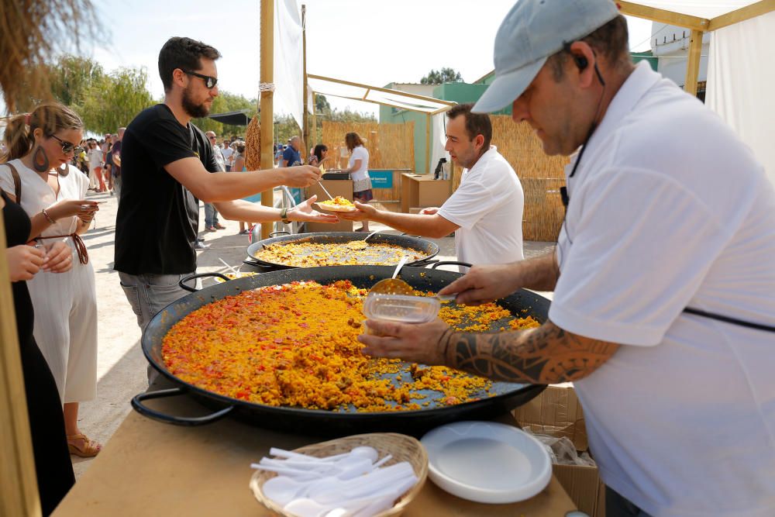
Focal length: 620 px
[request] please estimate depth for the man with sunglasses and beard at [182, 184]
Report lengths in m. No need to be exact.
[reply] 2.1
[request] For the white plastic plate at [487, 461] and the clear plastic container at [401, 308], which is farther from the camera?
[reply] clear plastic container
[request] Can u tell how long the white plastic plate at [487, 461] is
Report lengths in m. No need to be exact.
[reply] 0.2
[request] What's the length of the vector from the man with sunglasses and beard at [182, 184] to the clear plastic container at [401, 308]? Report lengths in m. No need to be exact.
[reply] 1.1
